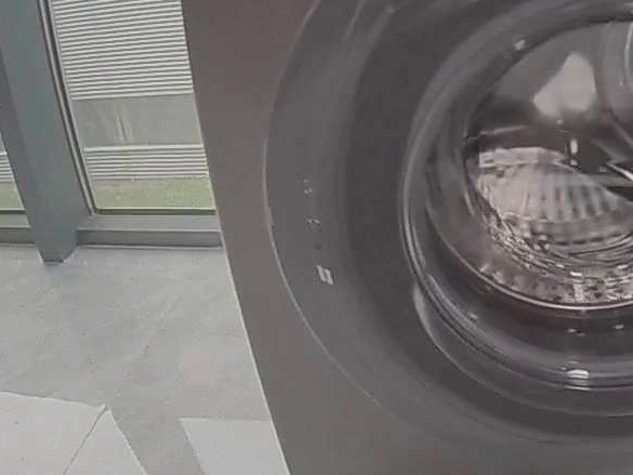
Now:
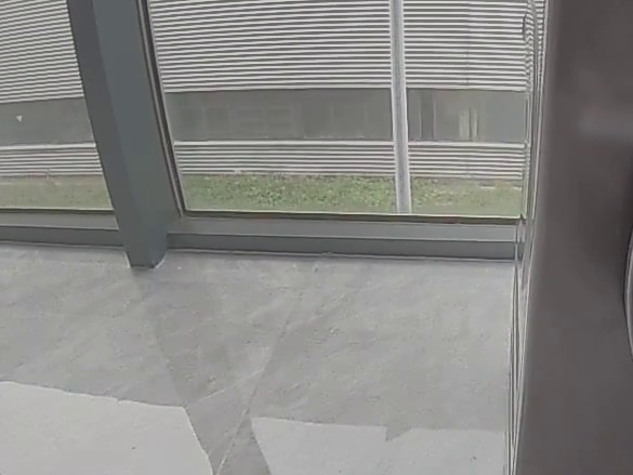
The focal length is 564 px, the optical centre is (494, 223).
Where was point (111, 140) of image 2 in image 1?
[18, 144]
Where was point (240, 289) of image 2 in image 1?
[136, 280]
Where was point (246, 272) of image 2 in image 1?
[143, 264]
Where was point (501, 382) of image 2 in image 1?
hidden
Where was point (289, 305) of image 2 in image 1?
[175, 295]
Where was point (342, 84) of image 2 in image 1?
hidden
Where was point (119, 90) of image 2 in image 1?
[23, 97]
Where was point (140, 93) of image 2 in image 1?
[45, 99]
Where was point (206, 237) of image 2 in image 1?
[114, 233]
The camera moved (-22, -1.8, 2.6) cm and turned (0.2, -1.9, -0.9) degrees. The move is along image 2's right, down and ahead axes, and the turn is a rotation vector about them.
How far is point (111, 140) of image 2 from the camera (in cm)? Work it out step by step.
Match in image 1: (18, 144)
Lens distortion: too large to triangulate
Depth ≈ 98.7 cm
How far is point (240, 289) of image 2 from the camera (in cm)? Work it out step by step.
Match in image 1: (136, 280)
Lens distortion: too large to triangulate
Depth ≈ 107.7 cm
